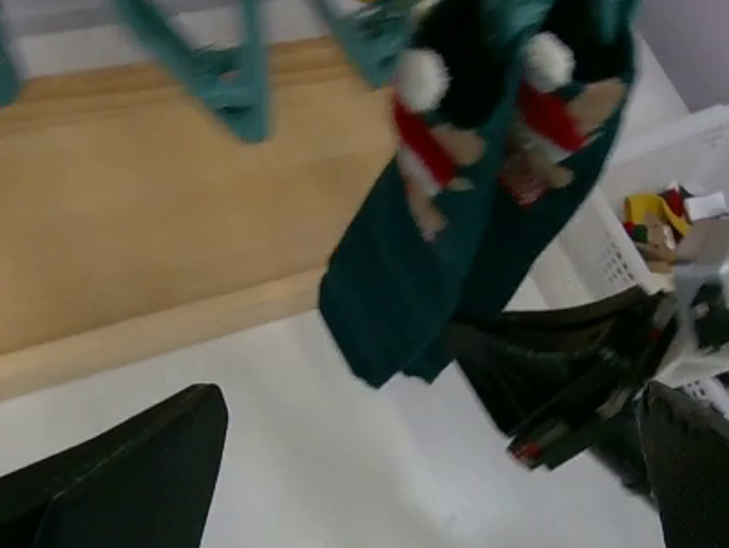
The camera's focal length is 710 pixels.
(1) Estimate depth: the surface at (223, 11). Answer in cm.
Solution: It's about 72.4 centimetres away.
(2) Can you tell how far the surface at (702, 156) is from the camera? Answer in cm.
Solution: 71.5 centimetres or so.
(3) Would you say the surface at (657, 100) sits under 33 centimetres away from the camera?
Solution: no
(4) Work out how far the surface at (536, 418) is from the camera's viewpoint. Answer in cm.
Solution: I'd estimate 35.0 centimetres.
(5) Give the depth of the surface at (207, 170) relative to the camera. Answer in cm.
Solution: It's 63.5 centimetres away.
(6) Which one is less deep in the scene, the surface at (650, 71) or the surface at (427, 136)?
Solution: Should be the surface at (427, 136).
